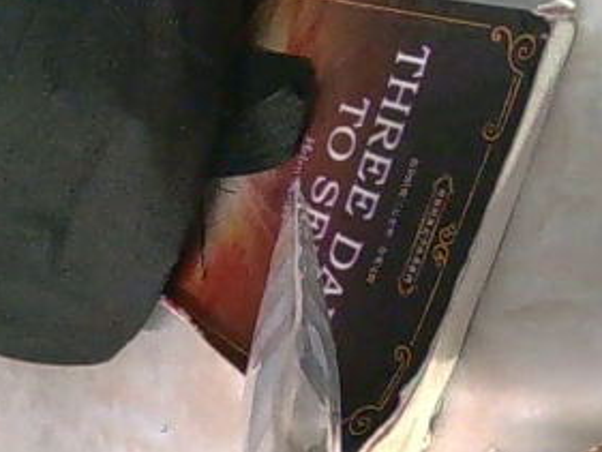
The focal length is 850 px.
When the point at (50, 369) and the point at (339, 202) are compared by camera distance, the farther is the point at (50, 369).
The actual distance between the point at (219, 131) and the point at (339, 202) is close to 6.2 cm.
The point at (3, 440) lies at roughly 50.5 cm from the camera.
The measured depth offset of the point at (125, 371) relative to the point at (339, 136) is 10.7 cm.
